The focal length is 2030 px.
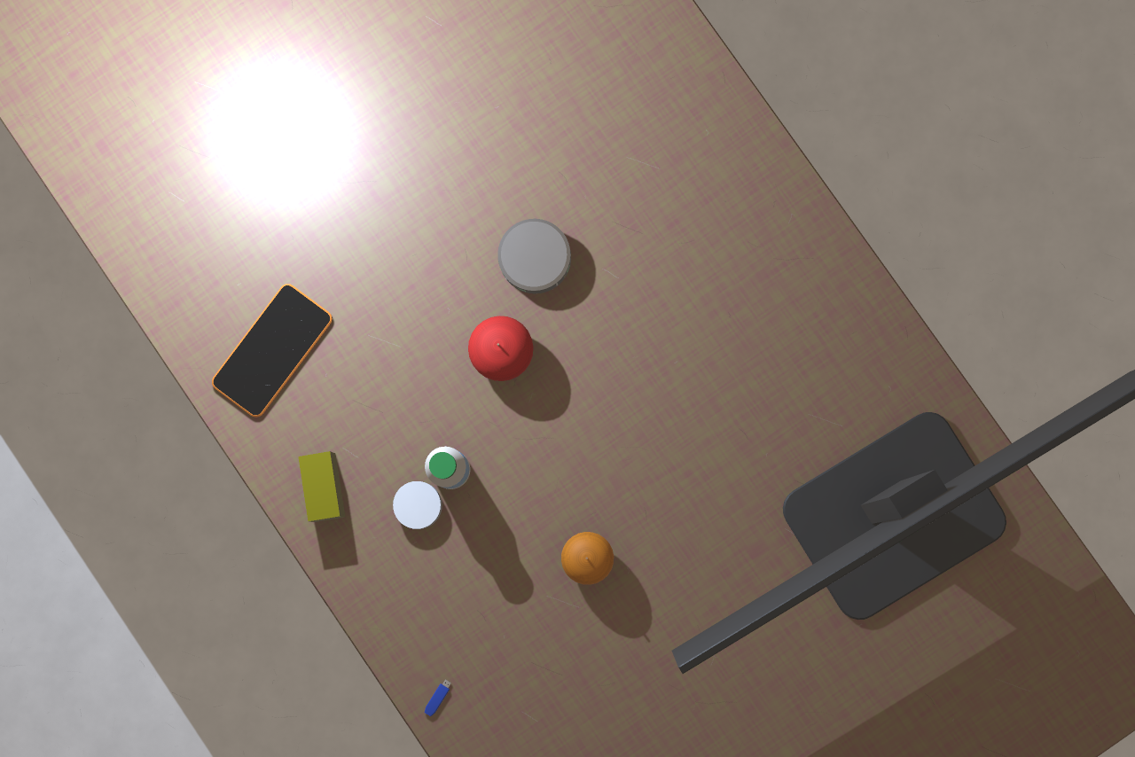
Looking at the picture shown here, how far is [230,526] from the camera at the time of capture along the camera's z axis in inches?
120.50

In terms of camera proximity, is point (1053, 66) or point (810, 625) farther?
point (1053, 66)

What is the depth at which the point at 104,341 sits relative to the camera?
3093 millimetres

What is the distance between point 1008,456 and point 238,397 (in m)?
0.898

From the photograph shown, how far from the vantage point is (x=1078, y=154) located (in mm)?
3068

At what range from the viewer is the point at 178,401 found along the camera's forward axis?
3.081 meters

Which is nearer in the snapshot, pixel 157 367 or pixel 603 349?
pixel 603 349

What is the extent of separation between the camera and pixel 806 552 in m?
2.353

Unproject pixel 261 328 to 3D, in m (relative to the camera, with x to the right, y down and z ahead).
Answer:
(-0.361, -0.059, 2.399)

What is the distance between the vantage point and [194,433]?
10.090 feet

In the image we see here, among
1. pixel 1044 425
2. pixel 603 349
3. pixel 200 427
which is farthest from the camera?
pixel 200 427

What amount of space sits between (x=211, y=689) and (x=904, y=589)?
1174mm

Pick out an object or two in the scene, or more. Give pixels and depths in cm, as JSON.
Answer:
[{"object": "plug", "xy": [437, 698], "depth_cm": 235.5}, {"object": "bottle", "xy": [447, 467], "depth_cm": 227.9}]

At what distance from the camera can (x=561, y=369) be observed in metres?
2.391

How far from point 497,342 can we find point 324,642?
88.3 cm

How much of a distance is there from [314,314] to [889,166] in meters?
1.067

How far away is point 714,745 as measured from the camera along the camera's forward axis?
2.344 meters

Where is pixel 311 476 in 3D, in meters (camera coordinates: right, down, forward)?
(-0.295, 0.113, 2.345)
